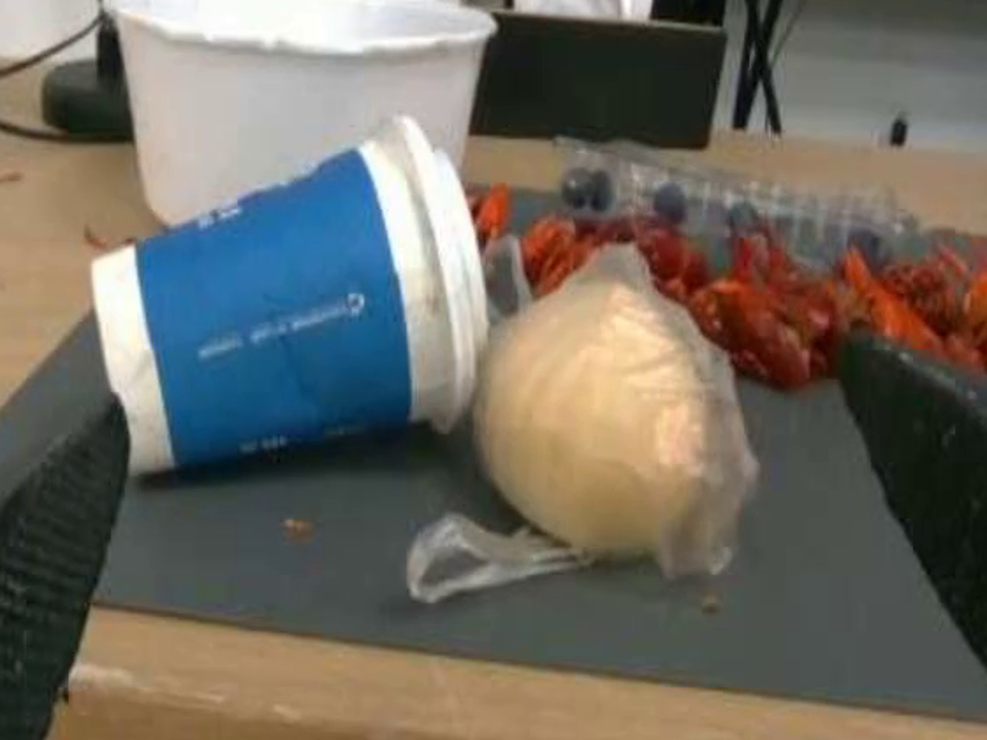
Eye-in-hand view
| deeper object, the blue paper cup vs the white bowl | The white bowl |
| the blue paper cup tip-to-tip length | 5 in |
